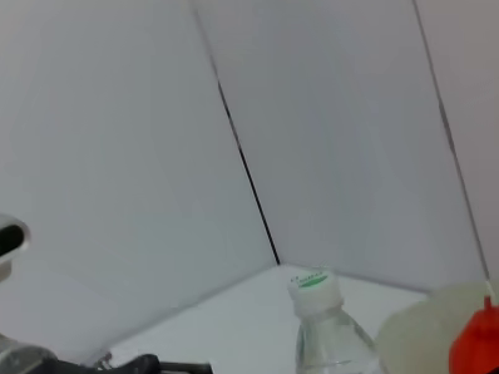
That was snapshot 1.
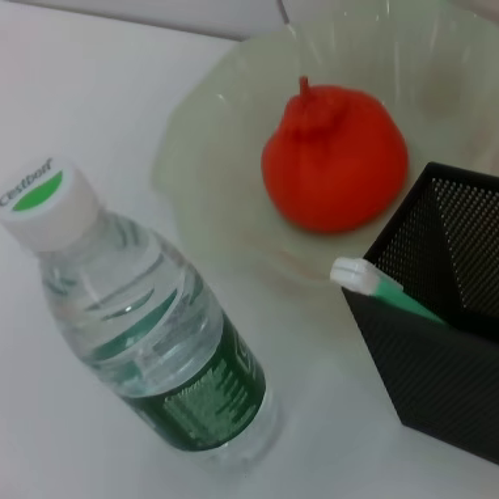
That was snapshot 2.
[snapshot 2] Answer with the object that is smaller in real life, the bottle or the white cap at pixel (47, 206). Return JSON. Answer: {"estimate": "white cap"}
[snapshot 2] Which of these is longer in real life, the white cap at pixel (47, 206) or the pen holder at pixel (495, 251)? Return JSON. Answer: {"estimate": "pen holder"}
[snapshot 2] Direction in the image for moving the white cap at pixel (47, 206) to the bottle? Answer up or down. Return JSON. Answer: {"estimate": "down"}
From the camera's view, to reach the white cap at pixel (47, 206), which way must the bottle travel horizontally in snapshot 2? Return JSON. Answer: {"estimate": "left"}
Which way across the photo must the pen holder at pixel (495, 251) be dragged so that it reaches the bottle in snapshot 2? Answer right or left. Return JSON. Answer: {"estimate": "left"}
